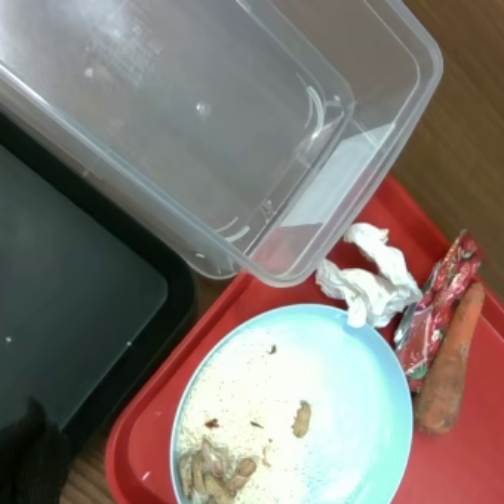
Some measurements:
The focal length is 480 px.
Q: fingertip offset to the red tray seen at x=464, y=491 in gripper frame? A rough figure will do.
right by 147 mm / down by 288 mm / forward by 220 mm

